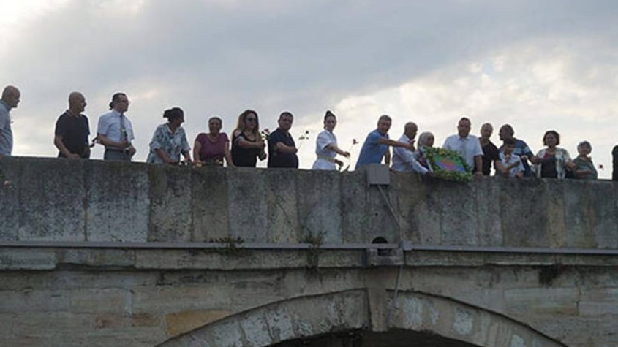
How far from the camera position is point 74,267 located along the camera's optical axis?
8.21 meters

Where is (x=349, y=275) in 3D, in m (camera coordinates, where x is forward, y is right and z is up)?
(9.43, 0.35, -0.88)

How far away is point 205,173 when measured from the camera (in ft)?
29.1

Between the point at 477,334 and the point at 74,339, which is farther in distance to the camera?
the point at 477,334

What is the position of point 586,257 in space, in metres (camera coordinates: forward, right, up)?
(10.74, 2.75, -0.83)

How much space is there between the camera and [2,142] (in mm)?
8370

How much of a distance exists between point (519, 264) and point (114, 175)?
4057 mm

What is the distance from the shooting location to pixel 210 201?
8.88m

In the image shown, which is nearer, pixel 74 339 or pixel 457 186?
pixel 74 339

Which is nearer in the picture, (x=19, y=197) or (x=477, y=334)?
(x=19, y=197)

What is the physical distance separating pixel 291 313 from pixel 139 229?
1.48m

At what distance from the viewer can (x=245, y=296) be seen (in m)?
8.82

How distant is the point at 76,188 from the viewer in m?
8.32

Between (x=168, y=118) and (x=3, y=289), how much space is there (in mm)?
2142

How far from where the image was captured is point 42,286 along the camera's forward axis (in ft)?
26.6

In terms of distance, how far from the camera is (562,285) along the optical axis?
10584 millimetres

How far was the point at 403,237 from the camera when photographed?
970 cm

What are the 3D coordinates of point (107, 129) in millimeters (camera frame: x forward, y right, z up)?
(9137, -1694, 370)

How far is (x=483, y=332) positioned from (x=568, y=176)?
258cm

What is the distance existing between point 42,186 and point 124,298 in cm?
106

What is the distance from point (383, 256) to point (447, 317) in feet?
2.92
